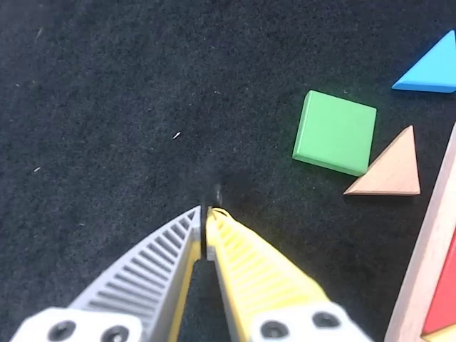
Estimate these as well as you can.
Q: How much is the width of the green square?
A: around 0.035 metres
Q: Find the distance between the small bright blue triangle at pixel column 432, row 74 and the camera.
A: around 0.166 metres
